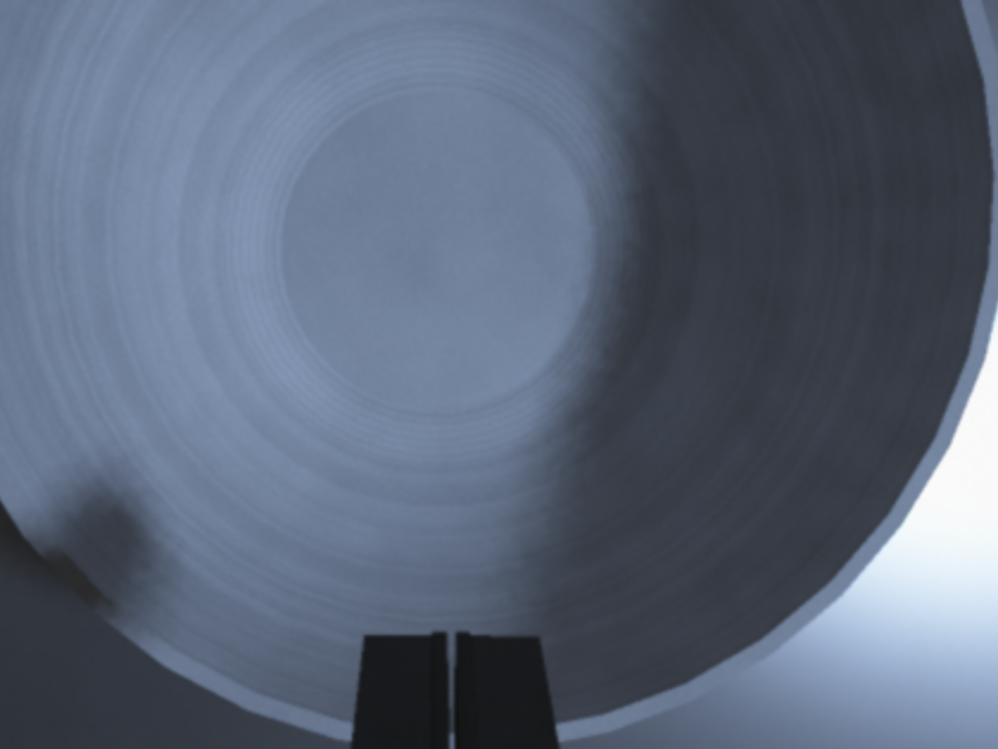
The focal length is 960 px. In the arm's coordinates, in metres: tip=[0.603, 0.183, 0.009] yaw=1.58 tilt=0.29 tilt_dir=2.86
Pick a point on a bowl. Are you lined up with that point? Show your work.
Bowl: pixel (459, 317)
Where the gripper would land: (403, 519)
Offset right in the picture ≈ 0.013 m
Offset up in the picture ≈ 0.042 m
Picture right, in the arm's axes = (cos(yaw), sin(yaw)) = (cos(1.58), sin(1.58)) = (-0.009, 1.000)
Picture up, in the arm's axes = (-sin(yaw), cos(yaw)) = (-1.000, -0.009)
Move = offset right × picture right + offset up × picture up = 0.013 × (-0.009, 1.000) + 0.042 × (-1.000, -0.009) = (-0.042, 0.013) m
Goal = tip + move = (0.603, 0.183) + (-0.042, 0.013) = (0.561, 0.196) m
Length of the move = √((-0.042)² + 0.013²) = 0.044 m
Lined up (within 0.02 m)? 0.044 ≥ 0.02, so no
